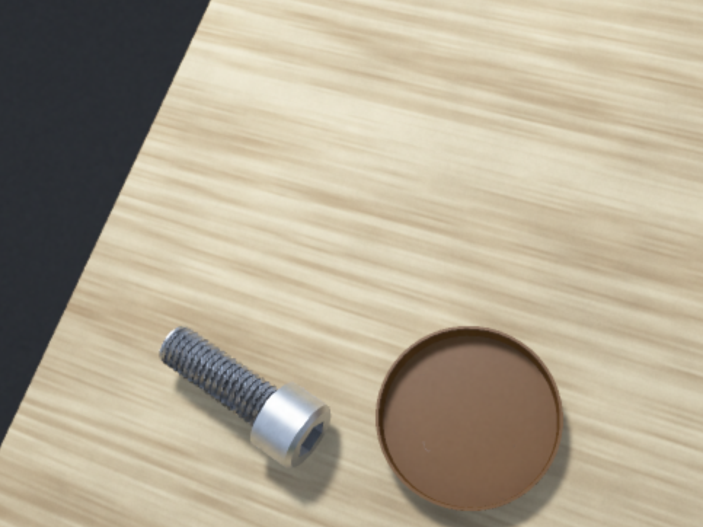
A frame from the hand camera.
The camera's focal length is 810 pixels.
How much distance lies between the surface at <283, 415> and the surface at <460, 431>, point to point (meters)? around 0.074 metres
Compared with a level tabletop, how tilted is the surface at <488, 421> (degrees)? around 0 degrees
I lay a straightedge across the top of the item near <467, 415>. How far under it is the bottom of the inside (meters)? around 0.009 metres
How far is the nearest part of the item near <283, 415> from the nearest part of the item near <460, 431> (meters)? around 0.019 metres
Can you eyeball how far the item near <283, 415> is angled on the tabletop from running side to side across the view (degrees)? around 35 degrees
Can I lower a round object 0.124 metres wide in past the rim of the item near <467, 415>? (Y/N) N
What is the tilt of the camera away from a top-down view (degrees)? around 23 degrees
